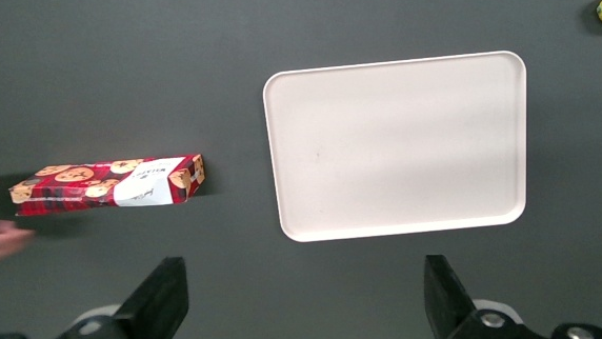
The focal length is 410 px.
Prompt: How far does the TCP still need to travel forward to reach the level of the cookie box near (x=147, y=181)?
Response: 14.6 inches in the pointing direction.

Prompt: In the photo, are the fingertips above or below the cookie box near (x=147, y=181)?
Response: The fingertips appear below the cookie box near (x=147, y=181) in the photo.

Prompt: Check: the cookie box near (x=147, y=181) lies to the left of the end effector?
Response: Yes

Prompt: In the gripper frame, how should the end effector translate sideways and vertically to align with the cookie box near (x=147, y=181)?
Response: Go 9.1 inches to the left and 3.3 inches down.

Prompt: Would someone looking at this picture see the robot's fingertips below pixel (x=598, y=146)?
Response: Yes.

